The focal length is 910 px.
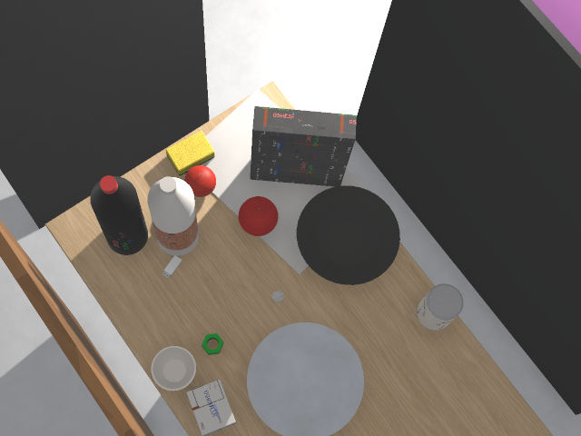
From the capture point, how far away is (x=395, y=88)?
2.413 metres

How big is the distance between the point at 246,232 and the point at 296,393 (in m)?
0.349

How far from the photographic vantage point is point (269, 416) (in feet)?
5.936

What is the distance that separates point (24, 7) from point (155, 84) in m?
0.653

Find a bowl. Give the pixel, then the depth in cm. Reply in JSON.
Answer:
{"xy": [173, 368], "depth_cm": 184.0}

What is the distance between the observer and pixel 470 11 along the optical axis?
6.189 feet

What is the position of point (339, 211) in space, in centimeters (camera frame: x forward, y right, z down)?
(196.7, 10.5, -1.5)

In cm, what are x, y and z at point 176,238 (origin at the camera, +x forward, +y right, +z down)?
(180.5, -22.6, 4.1)

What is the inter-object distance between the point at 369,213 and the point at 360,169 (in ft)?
2.955

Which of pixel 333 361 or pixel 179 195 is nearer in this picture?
pixel 179 195

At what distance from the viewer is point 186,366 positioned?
1.841m

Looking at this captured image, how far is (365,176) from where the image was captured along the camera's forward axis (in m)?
2.846

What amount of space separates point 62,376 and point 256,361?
96.5cm

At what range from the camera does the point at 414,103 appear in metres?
2.365

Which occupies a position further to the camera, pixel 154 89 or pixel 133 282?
pixel 154 89

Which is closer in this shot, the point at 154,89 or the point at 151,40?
the point at 151,40

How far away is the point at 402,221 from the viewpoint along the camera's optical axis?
280.6 centimetres

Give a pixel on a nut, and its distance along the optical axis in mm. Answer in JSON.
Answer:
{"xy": [208, 339], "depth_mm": 1847}

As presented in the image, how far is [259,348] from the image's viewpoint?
6.060 feet
